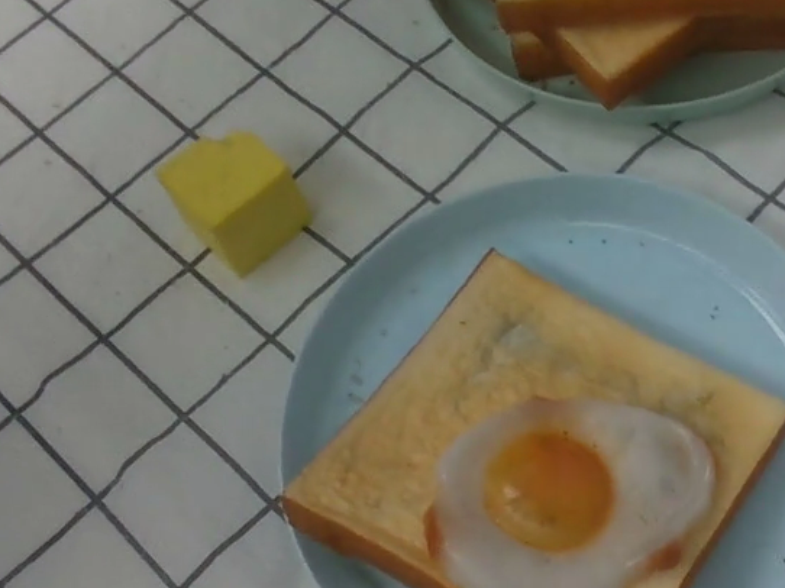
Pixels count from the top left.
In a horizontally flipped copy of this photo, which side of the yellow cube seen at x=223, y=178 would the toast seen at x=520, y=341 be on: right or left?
left

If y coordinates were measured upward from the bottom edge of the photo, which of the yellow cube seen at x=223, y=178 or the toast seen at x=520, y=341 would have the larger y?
the yellow cube

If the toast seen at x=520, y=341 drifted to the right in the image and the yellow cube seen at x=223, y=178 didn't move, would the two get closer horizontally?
no

